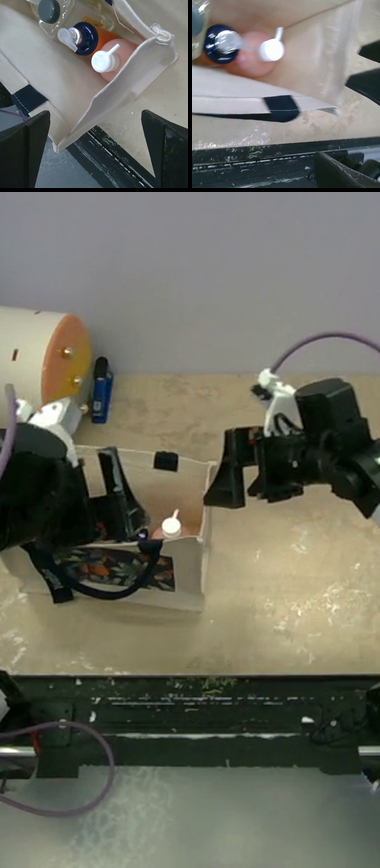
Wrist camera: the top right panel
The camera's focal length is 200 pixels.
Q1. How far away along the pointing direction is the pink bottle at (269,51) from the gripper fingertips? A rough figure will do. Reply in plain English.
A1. Only counting the approach direction, the pink bottle at (269,51) is forward of the fingertip plane by 18 cm.

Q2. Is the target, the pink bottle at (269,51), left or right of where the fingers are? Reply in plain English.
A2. Relative to the end effector, the pink bottle at (269,51) falls on the right.

